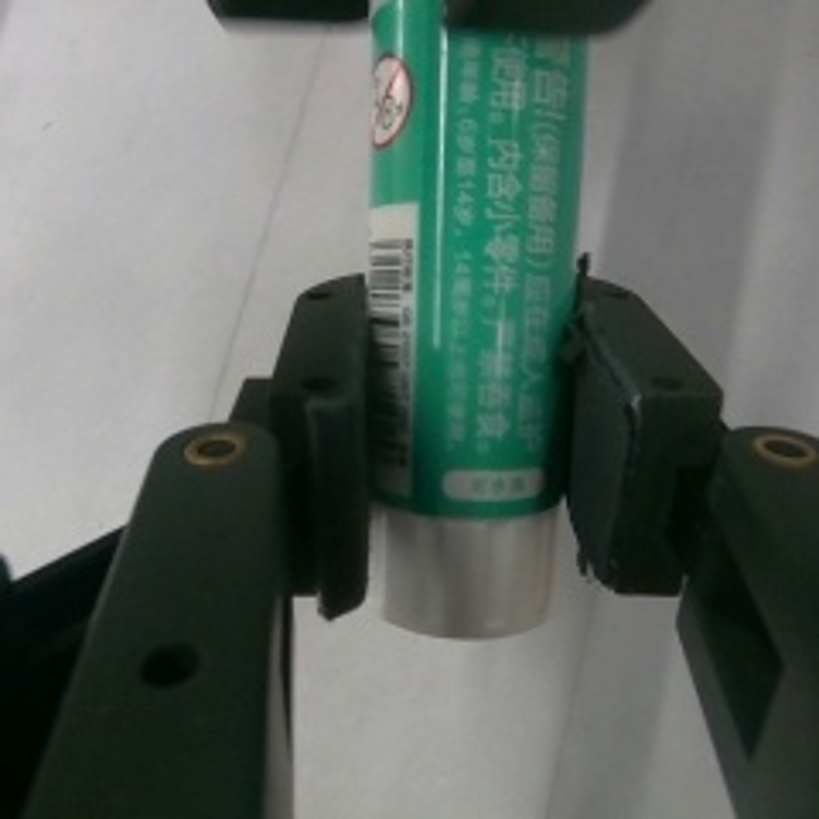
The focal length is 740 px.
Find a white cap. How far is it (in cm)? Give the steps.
Position in the image: (465, 568)
Edges: (387, 573), (551, 573)
Size in pixels = 551 - 387 = 164 px
Physical size: about 2.0 cm
Distance from the camera = focal length * physical size / size in pixels = 740 * 2.0 / 164 = 9.0 cm
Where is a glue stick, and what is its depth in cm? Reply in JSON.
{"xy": [476, 127], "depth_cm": 7.8}
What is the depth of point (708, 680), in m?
0.076
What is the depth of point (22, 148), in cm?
21.8
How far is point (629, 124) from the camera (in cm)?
15.3
